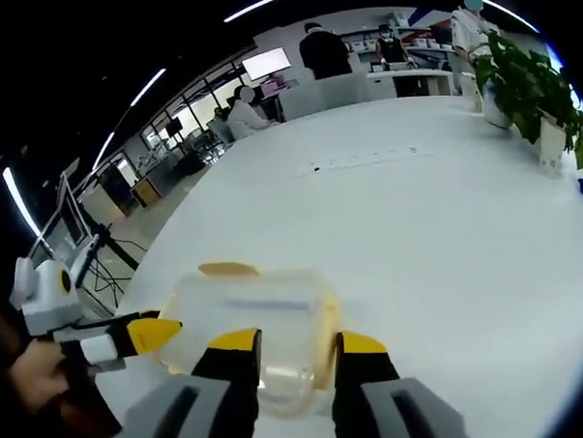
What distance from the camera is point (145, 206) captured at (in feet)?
12.01

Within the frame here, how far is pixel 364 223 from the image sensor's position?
0.814 ft

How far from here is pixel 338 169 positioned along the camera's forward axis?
0.37 m

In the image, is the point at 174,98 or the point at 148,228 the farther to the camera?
the point at 174,98

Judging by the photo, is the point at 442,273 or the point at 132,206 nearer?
the point at 442,273

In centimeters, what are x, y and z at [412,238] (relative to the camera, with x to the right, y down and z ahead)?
(13.8, 2.0, 20.1)

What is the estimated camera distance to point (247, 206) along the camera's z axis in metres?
0.40

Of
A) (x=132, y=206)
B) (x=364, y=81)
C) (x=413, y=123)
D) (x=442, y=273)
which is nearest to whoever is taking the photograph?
(x=442, y=273)

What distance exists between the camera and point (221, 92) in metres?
3.99

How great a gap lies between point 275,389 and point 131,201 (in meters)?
5.72

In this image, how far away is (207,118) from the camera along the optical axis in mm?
4249

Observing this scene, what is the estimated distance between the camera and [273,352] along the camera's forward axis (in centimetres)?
16.7

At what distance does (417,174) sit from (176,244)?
51.2 centimetres

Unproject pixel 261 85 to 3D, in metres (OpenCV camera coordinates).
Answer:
(-0.392, -1.745, 2.202)

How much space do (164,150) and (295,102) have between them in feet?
13.63

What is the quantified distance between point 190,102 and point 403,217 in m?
5.45

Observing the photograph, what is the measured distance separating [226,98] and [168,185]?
2467mm

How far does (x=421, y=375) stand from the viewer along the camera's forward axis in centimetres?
9.9

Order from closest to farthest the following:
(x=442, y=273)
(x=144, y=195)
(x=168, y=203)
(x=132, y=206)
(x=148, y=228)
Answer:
(x=442, y=273)
(x=148, y=228)
(x=168, y=203)
(x=144, y=195)
(x=132, y=206)

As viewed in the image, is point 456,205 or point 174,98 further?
point 174,98

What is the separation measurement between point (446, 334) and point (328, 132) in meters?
0.58

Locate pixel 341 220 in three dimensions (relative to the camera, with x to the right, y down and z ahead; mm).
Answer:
(68, 2, 269)

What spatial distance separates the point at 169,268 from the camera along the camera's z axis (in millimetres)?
354
